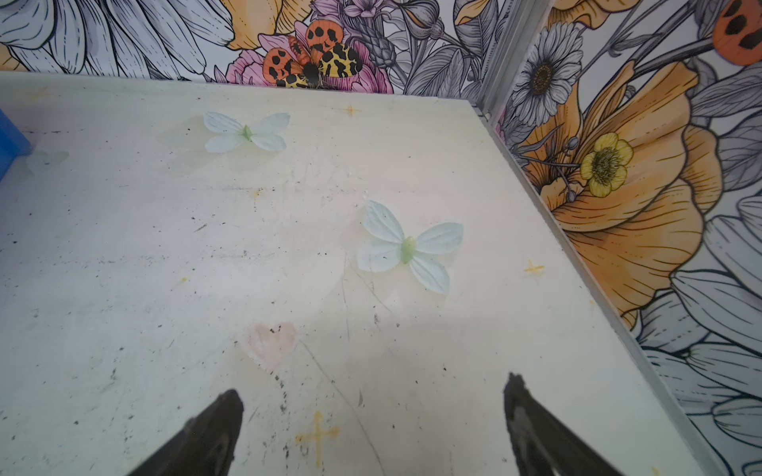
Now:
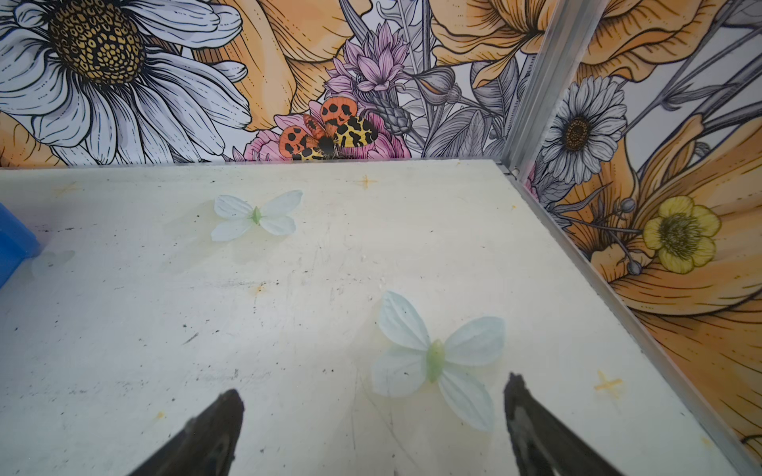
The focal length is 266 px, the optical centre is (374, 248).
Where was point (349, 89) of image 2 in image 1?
[336, 13]
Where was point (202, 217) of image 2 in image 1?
[193, 131]
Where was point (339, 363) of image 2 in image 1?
[331, 248]
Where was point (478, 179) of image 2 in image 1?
[453, 116]
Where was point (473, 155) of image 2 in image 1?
[451, 96]
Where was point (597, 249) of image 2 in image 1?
[546, 183]
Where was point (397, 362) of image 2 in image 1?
[378, 249]
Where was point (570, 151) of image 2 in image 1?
[535, 95]
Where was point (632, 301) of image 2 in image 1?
[566, 224]
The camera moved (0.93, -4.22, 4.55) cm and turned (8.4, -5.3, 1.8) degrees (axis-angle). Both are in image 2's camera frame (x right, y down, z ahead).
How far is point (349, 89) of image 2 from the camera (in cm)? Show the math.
Match in image 1: (336, 13)
Lens distortion: small, but non-square pixels can throw off triangulation
Depth ≈ 37.0 cm
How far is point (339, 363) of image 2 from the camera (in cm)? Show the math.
Match in image 1: (331, 248)
Lens distortion: small, but non-square pixels can throw off triangulation
Depth ≈ 19.6 cm
